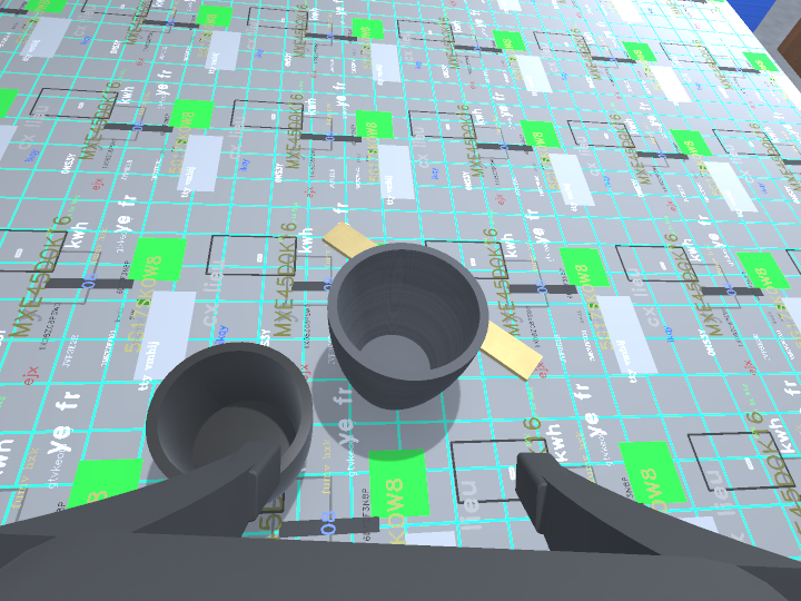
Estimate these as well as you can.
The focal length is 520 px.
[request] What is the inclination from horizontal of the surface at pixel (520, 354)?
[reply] 0°
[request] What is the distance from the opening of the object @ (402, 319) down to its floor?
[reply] 0.071 metres
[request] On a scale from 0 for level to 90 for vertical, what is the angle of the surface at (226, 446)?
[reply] 0°
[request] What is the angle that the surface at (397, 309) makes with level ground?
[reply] 75°
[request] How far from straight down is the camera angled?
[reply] 34°
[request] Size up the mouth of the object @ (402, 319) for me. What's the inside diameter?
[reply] 0.074 metres
